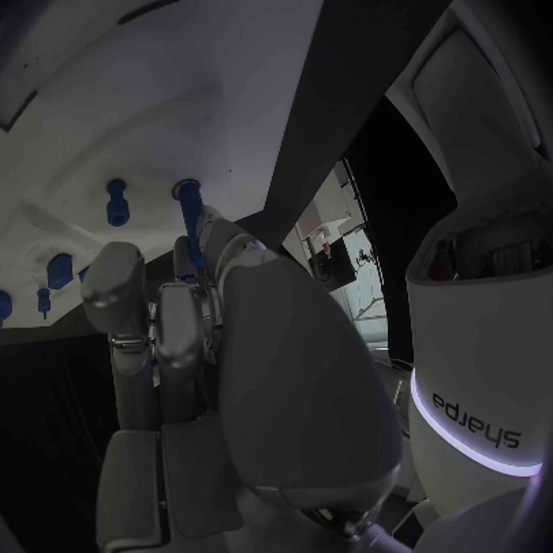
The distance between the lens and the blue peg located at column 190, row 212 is 113 millimeters.
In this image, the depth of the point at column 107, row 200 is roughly 82 millimeters.
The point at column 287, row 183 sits 210 millimeters from the camera.
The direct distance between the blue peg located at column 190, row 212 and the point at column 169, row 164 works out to 29 millimeters.
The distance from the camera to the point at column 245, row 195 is 185 millimeters.
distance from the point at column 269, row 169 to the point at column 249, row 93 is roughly 82 millimeters
